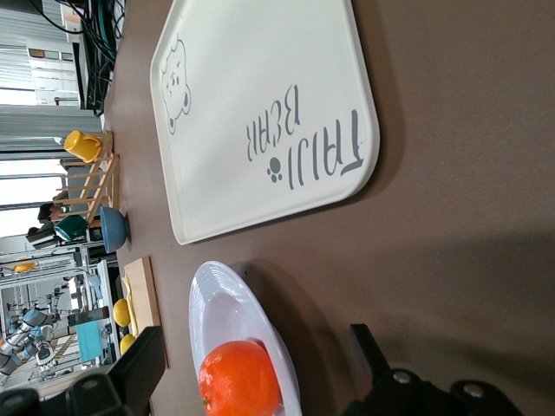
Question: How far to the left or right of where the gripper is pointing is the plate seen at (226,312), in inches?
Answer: 1.6 to the left

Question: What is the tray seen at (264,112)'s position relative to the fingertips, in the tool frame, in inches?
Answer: 0.0 to the right, 4.8 up, 4.4 forward

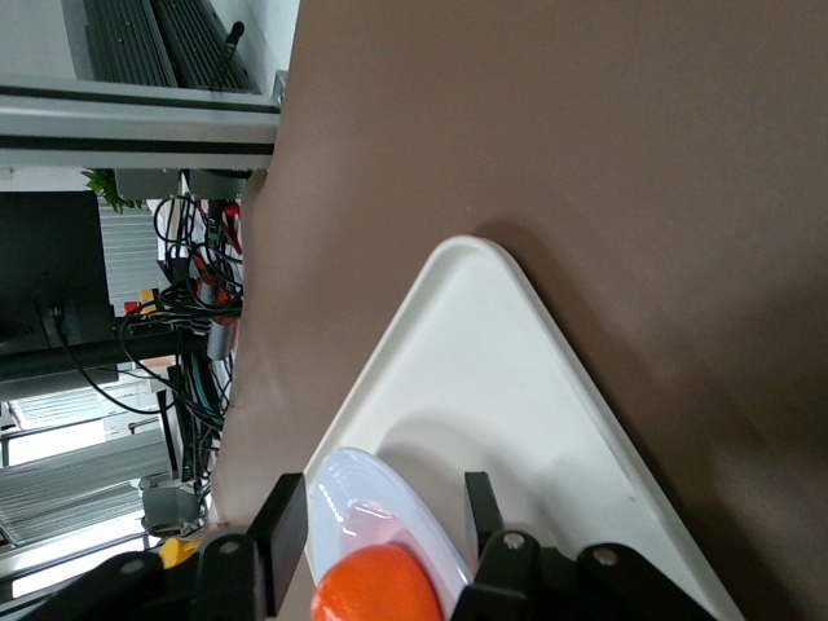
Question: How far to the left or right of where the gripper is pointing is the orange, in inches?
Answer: 0.3 to the left

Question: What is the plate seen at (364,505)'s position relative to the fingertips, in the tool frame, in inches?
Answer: 0.6 to the left, 1.9 down, 3.4 forward

